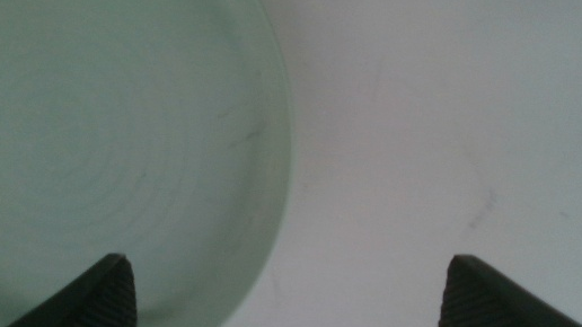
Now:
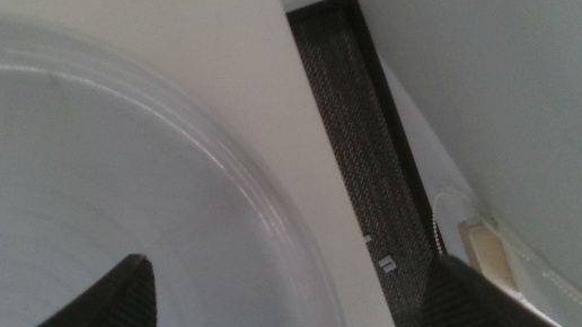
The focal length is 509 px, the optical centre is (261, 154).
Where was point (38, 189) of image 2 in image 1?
out of view
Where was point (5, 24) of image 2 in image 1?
out of view
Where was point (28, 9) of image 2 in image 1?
out of view
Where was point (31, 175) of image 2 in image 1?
out of view
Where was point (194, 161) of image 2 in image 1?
out of view
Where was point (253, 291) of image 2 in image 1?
out of view
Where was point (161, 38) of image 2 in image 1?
out of view
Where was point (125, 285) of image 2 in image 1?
on the gripper
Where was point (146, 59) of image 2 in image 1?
out of view
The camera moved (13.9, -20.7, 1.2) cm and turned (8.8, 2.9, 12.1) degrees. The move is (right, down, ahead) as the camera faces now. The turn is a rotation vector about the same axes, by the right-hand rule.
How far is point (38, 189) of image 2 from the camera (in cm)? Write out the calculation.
In image 1: out of view, so can't triangulate
Depth by eye ≈ 15.7 cm
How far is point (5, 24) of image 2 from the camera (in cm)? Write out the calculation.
In image 1: out of view, so can't triangulate
Depth by eye ≈ 15.5 cm
